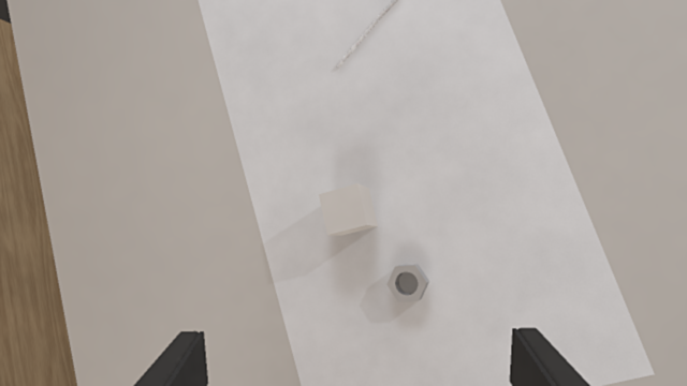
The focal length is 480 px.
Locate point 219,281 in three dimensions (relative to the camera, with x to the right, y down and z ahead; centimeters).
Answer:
(-10.7, 7.6, 41.1)

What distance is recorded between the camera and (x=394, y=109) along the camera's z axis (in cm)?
37.5

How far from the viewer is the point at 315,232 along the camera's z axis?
0.387m

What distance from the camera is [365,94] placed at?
1.261ft

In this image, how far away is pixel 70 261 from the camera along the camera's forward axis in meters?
0.466

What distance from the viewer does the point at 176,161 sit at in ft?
1.435

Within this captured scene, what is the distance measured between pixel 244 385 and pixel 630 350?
286mm

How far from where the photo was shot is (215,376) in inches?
15.87

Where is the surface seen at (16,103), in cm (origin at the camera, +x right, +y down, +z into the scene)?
(-50.7, -13.9, 74.1)

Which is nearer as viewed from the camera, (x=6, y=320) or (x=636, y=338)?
(x=636, y=338)

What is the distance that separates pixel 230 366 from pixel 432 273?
0.614 ft

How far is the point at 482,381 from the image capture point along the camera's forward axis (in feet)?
1.100

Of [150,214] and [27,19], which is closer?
[150,214]

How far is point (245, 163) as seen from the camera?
1.357 feet

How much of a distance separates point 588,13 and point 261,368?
1.199 feet

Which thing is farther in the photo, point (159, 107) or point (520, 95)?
point (159, 107)

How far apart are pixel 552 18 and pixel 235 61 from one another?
0.855ft
